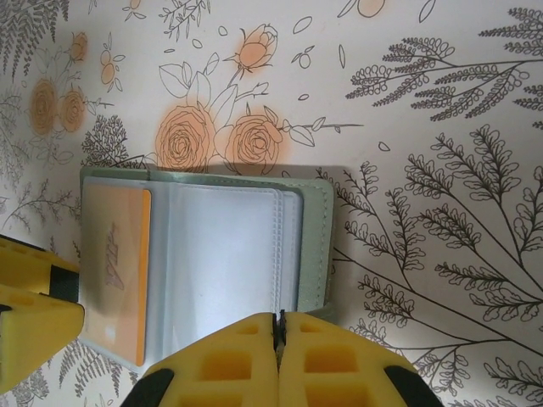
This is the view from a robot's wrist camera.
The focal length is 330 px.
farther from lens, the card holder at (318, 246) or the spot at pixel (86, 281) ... the spot at pixel (86, 281)
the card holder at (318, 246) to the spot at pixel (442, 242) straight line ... 3.9 centimetres
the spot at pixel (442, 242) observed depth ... 10.0 centimetres
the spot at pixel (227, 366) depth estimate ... 7.2 centimetres
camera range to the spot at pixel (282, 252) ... 11.9 centimetres
